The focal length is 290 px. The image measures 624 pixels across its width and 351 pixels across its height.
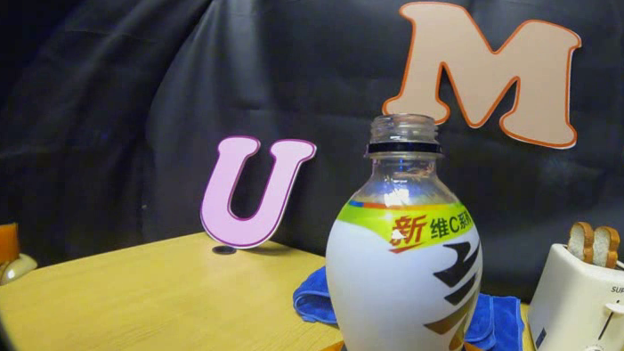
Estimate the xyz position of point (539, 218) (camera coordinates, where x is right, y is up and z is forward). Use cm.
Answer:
(41.4, -7.7, 39.5)

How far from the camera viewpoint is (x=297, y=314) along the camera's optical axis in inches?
15.10

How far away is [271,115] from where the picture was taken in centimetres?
69.4

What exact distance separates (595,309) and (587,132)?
383mm

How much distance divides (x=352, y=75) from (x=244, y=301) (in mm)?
534

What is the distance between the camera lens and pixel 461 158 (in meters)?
0.477

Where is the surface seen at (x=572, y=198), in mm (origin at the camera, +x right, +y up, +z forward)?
(467, -25, 358)

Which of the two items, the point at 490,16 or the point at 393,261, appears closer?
the point at 393,261

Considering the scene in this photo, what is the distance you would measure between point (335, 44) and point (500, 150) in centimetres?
45.4

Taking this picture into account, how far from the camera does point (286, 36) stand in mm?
683

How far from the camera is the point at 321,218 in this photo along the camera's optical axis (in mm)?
639

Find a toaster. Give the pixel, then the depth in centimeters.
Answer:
(589, 306), 17.1 centimeters

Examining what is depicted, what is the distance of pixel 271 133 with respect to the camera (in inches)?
27.31

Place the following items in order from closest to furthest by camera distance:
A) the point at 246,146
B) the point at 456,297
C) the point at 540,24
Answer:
the point at 456,297 → the point at 540,24 → the point at 246,146

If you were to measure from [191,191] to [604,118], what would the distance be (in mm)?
994

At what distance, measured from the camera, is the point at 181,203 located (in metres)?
0.764

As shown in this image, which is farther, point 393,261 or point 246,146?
point 246,146

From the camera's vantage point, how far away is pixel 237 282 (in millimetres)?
492

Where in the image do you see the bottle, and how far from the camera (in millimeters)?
(404, 289), 72 millimeters
